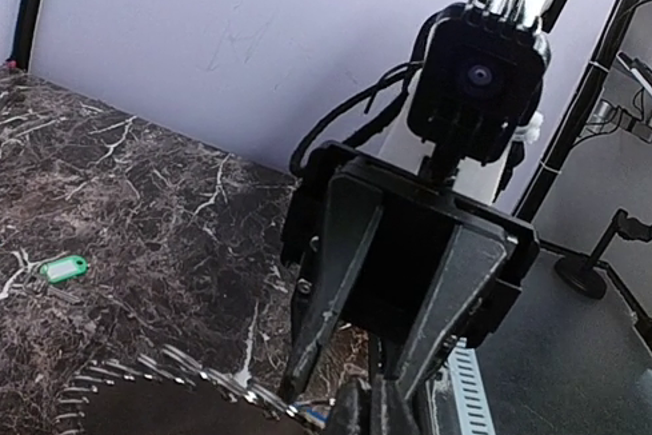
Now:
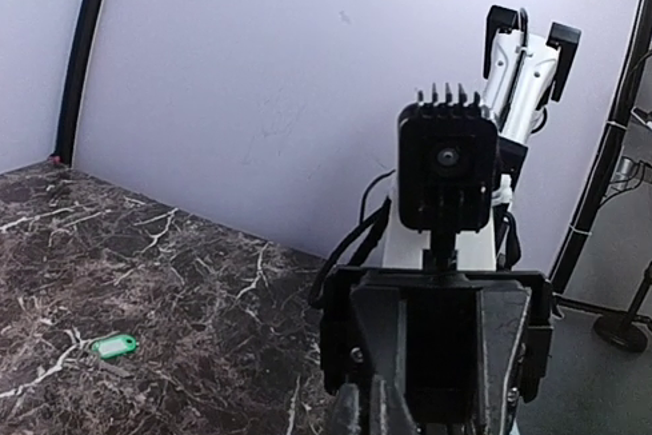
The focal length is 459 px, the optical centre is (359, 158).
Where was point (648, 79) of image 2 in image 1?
[635, 26]
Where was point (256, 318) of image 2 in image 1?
[214, 236]
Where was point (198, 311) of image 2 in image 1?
[153, 228]
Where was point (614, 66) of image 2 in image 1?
[603, 6]
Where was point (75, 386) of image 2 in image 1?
[22, 315]
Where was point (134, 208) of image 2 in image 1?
[90, 116]
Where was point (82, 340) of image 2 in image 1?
[29, 263]
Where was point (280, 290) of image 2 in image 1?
[240, 206]
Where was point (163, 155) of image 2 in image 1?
[123, 59]
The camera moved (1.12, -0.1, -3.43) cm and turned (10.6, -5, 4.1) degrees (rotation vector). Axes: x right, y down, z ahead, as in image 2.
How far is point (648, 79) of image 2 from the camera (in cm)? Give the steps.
Same point in image 1: (635, 26)
Lens distortion: too large to triangulate
Depth by eye ~ 84.9 cm
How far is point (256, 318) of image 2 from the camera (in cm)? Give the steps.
Same point in image 1: (214, 236)
Lens distortion: too large to triangulate
Depth by eye ~ 51.8 cm
